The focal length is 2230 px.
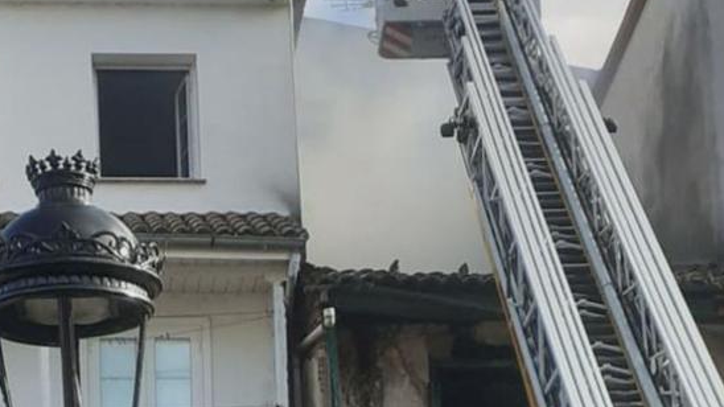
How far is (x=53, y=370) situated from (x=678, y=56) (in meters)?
7.39

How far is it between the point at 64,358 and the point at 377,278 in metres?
11.3

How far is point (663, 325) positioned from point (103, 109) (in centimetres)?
766

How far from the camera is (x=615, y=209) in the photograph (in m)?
16.7

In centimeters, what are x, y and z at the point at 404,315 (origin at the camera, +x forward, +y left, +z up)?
(1943, -37, -97)

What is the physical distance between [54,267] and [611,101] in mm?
18576

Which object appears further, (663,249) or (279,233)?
(663,249)

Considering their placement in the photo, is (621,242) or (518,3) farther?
(518,3)

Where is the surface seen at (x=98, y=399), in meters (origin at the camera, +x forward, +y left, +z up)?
(19.70, 2.32, -1.73)

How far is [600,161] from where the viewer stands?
1730cm

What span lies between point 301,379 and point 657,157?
5.33 metres

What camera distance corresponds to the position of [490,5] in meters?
21.2

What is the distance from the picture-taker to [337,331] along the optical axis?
65.1ft

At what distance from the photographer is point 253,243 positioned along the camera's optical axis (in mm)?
19132

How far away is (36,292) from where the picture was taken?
7.32 meters

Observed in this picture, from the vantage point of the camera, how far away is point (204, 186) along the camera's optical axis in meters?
20.9

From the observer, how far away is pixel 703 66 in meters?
21.8

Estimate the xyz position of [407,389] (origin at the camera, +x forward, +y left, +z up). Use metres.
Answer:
(20.06, -0.41, -1.66)

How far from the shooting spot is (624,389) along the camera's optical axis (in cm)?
1583

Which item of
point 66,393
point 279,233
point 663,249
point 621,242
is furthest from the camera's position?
point 663,249

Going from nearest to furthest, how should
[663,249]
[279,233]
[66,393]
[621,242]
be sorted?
[66,393] < [621,242] < [279,233] < [663,249]

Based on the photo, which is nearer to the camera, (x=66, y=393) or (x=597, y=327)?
(x=66, y=393)

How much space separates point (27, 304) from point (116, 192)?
1317cm
